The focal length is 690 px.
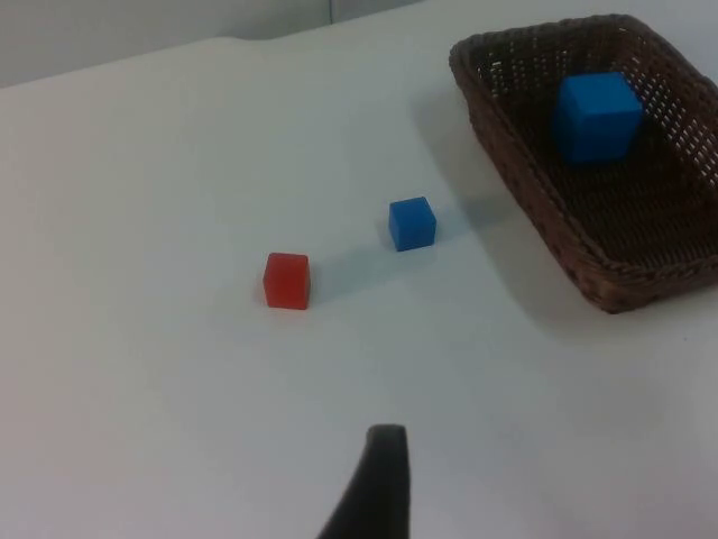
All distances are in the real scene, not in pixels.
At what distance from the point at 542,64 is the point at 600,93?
3.54 inches

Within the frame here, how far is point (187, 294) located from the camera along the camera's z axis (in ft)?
1.668

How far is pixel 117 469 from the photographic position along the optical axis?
420 millimetres

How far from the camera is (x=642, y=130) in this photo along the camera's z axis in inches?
23.73

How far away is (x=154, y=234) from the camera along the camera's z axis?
0.548 metres

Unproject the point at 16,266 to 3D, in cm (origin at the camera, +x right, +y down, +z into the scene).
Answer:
(-26.3, -1.2, 52.6)

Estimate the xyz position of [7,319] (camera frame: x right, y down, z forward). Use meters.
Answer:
(-0.253, 0.027, 0.494)

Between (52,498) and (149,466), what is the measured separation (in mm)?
57

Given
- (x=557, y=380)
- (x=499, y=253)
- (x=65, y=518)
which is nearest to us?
(x=65, y=518)

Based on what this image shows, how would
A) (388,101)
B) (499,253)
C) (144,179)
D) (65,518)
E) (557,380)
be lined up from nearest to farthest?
(65,518) < (557,380) < (499,253) < (144,179) < (388,101)

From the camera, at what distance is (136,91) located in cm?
67.2

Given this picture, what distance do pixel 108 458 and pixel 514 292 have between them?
0.297 m

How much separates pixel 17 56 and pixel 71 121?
0.091 m

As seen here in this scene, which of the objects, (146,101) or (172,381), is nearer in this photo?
(172,381)

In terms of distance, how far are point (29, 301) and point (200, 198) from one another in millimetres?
153

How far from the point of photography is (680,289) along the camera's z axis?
1.445 ft

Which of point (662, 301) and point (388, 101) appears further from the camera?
point (388, 101)

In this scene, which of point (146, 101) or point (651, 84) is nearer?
point (651, 84)

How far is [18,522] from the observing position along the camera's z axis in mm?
399

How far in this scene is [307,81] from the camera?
2.239ft

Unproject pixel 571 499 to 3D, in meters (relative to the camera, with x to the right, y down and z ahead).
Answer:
(0.122, 0.127, 0.407)

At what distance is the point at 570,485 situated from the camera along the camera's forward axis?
1.351 feet

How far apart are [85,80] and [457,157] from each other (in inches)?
14.76
